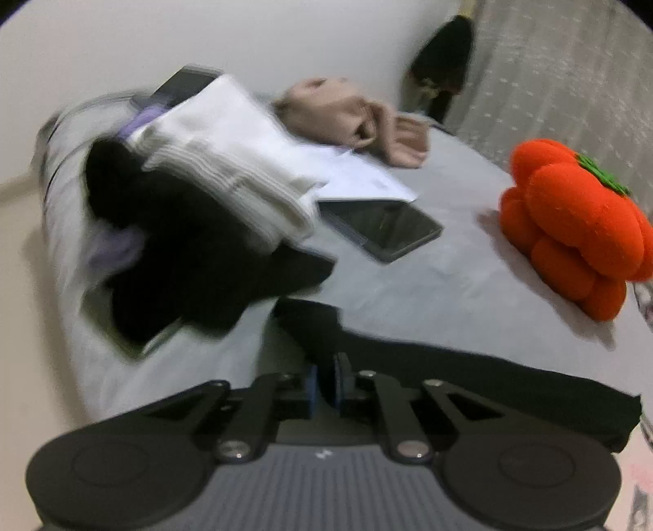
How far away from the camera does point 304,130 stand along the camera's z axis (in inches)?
21.69

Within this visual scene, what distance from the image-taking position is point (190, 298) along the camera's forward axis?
0.605ft

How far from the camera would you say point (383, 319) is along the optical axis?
0.254 m

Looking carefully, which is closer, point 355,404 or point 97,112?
point 355,404

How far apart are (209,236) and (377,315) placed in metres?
0.150

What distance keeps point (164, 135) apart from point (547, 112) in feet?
8.399

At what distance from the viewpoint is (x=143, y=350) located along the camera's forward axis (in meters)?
0.168

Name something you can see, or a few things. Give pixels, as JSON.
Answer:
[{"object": "black sleeve", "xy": [449, 375]}]

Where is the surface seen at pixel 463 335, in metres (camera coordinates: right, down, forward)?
(0.132, 0.045, 0.266)

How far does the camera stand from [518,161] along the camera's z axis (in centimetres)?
41.9

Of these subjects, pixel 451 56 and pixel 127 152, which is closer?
pixel 127 152

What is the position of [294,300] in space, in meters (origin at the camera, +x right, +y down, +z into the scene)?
(-0.022, 0.010, 0.228)

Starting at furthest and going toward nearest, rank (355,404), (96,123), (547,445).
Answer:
1. (96,123)
2. (355,404)
3. (547,445)

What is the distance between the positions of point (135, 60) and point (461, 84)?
7.357ft

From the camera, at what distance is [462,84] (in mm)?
1852

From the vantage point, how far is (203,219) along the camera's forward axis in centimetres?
17.5

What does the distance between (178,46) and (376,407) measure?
4.650ft

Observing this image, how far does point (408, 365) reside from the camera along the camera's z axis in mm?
215
